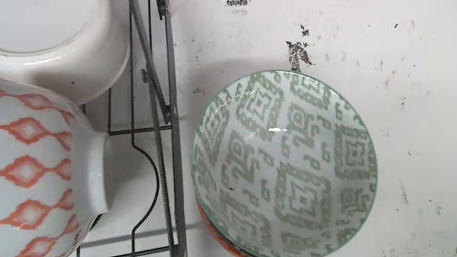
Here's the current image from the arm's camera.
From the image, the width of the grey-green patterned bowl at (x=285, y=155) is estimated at 11.9 cm.
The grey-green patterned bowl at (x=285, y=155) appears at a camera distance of 26.7 cm.
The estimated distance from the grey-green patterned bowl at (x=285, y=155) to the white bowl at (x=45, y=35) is 18.9 cm.
